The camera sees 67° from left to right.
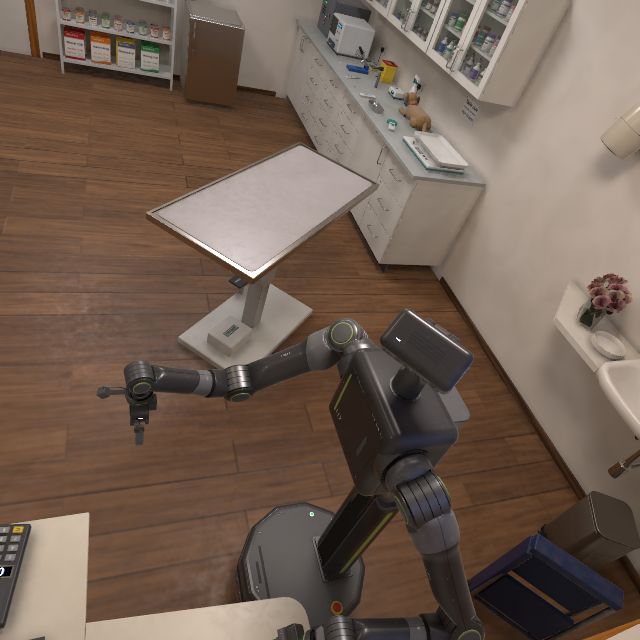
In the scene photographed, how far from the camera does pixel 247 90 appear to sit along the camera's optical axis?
5.984 meters

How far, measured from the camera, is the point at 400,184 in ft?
11.816

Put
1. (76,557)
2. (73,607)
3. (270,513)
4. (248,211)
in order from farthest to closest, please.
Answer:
(248,211) → (270,513) → (76,557) → (73,607)

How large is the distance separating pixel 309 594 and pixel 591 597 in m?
1.112

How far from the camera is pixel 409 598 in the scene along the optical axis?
2234 millimetres

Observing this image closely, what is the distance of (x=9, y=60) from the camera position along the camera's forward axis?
16.139 feet

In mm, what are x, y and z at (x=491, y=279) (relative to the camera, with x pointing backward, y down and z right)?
(-3576, -299, 1268)

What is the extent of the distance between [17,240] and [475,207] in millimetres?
3250

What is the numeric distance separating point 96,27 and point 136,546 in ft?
16.322

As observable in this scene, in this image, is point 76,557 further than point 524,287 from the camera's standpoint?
No

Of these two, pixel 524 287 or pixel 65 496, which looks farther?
pixel 524 287

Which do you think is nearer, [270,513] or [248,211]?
[270,513]

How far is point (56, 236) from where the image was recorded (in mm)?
3299

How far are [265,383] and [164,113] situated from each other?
455.1 cm

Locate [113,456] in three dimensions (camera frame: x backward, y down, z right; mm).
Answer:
(-2334, 659, -997)

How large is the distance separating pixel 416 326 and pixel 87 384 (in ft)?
7.056

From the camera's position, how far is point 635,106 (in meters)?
2.370

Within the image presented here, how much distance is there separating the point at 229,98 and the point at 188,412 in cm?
408.6

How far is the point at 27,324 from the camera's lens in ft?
8.975

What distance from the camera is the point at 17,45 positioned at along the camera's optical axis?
5014 mm

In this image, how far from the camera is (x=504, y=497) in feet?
9.080

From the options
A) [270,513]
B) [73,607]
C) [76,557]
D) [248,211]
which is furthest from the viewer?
[248,211]

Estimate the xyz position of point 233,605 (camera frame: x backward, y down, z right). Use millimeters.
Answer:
(-1252, 739, -224)
